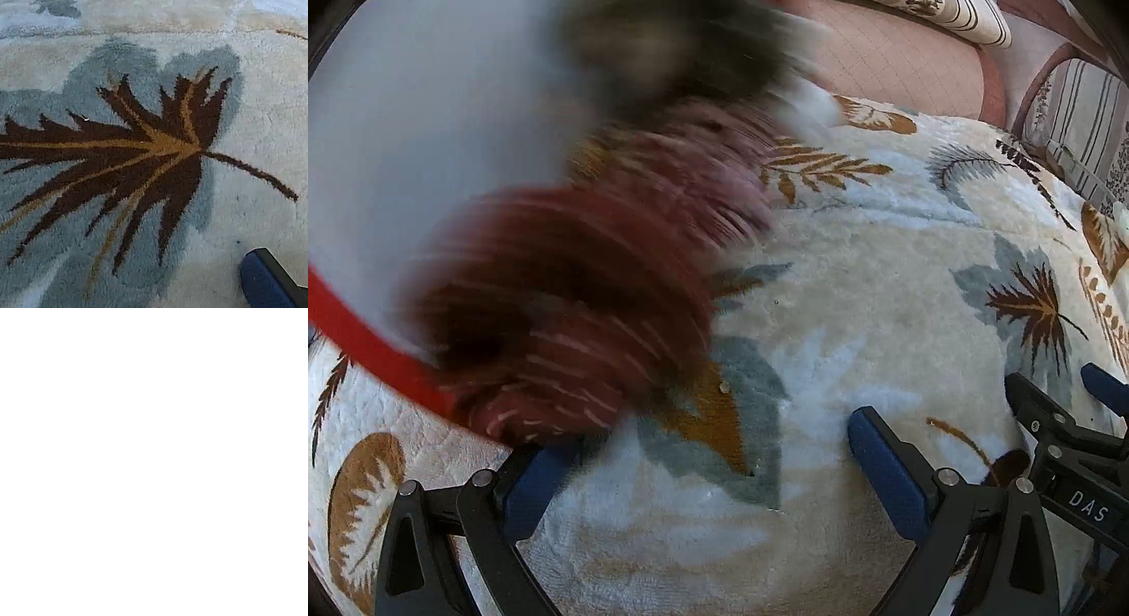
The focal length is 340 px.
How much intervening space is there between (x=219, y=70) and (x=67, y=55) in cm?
7.6

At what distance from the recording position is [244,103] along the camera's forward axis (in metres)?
0.155

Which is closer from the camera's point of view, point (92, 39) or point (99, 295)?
point (99, 295)

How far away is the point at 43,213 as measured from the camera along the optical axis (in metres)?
0.112

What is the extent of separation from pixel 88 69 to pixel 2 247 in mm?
92

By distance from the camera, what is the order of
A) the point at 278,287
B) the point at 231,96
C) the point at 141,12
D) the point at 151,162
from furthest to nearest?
the point at 141,12 > the point at 231,96 > the point at 151,162 > the point at 278,287

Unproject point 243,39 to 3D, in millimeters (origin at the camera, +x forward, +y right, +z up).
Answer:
(185, 53, 65)

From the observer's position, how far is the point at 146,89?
0.154m

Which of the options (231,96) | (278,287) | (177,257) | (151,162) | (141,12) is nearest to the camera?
(278,287)

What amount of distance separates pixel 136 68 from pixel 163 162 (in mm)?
54

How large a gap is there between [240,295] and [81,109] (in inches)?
3.81

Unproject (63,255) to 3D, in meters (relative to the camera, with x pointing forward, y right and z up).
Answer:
(0.104, -0.029, -0.033)

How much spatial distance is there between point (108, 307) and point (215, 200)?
54mm

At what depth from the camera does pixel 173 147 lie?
0.137 meters

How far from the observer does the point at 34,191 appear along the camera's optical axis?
0.116m

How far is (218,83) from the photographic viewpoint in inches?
6.38

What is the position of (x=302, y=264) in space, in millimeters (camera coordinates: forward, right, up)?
(112, 55, -39)

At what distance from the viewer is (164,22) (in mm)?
186

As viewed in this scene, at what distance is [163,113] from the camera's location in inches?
5.78

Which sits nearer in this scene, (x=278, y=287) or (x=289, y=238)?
(x=278, y=287)

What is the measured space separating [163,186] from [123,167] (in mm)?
17

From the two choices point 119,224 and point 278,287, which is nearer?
point 278,287

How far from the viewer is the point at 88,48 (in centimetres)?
16.6
